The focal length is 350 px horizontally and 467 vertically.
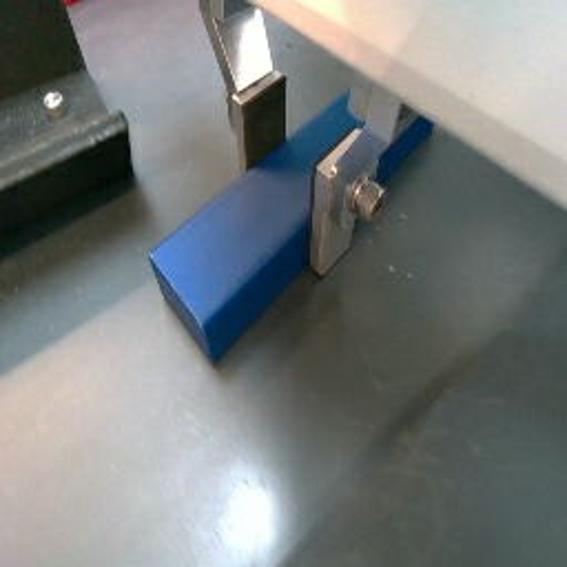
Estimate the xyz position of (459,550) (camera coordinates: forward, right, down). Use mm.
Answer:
(71, 38, 42)

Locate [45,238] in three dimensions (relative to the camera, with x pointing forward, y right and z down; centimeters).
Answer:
(15.0, -10.2, -1.5)

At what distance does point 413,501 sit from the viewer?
3.31 inches

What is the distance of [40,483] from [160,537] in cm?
4.1

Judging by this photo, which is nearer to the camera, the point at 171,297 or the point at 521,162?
the point at 521,162

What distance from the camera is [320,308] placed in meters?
0.133

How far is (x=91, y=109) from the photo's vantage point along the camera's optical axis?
182 millimetres

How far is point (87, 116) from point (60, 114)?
0.52 inches

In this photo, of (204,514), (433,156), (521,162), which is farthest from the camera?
(433,156)

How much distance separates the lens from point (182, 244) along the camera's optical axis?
0.127 m

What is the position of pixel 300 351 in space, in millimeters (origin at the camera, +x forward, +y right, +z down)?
(125, 8, 18)

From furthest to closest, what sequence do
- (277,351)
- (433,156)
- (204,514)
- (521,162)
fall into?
1. (433,156)
2. (277,351)
3. (204,514)
4. (521,162)

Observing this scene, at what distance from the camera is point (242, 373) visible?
12.1 cm

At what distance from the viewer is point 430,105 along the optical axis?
0.068 metres

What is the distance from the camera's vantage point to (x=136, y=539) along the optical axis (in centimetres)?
9.9

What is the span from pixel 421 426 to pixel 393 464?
1.3 centimetres

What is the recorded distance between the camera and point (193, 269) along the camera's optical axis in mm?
122

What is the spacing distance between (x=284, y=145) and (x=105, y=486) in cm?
11.8

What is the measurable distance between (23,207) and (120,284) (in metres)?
0.045

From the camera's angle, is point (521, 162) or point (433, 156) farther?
point (433, 156)

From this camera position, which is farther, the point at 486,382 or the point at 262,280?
the point at 262,280

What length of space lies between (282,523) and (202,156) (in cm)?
13.1

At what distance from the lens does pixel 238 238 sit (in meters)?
0.128
